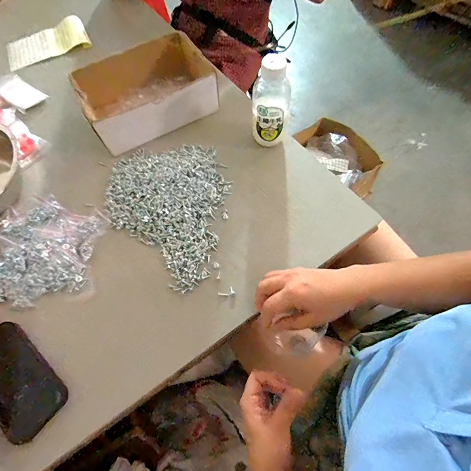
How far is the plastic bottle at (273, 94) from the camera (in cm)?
49.6
